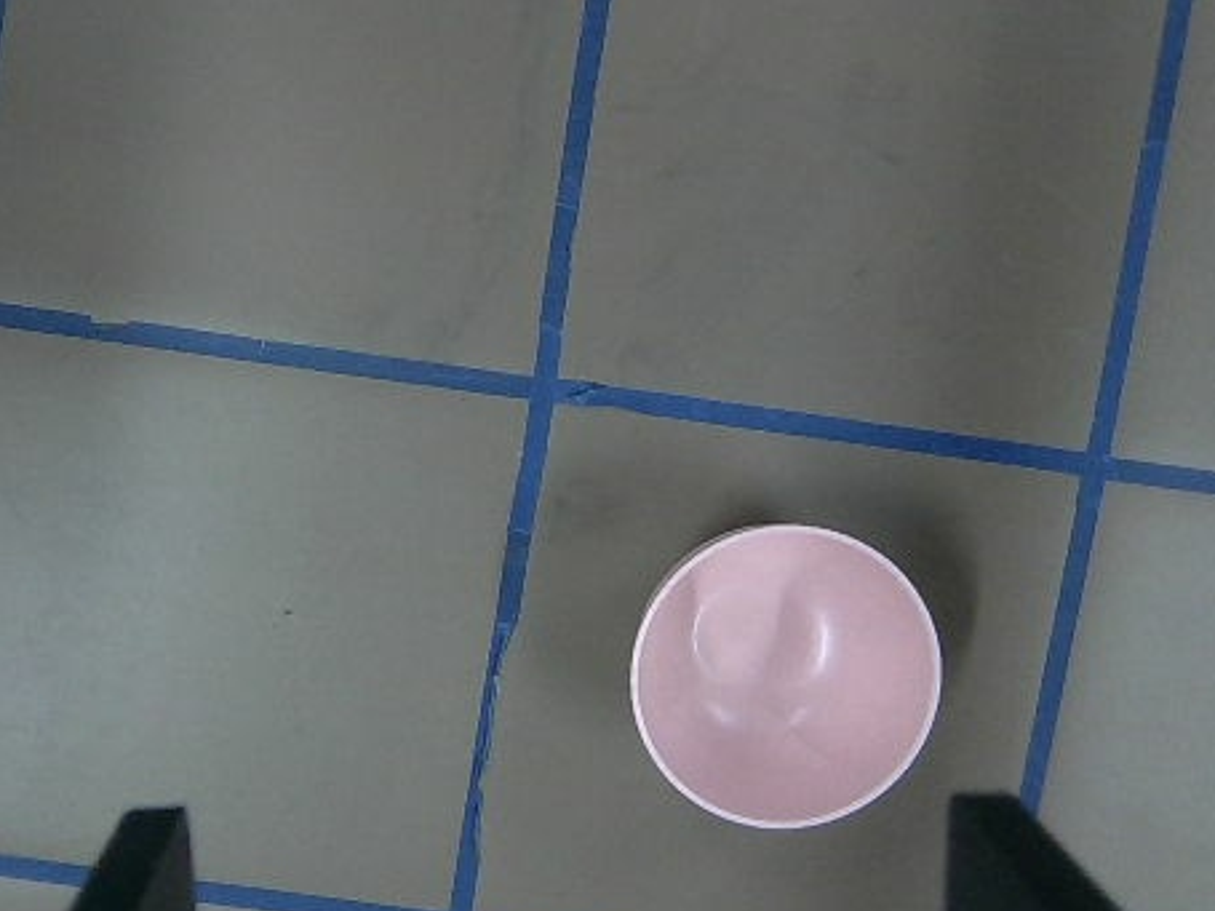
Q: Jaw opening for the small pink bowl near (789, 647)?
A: 11.7cm
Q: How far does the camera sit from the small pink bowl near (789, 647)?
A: 52.8cm
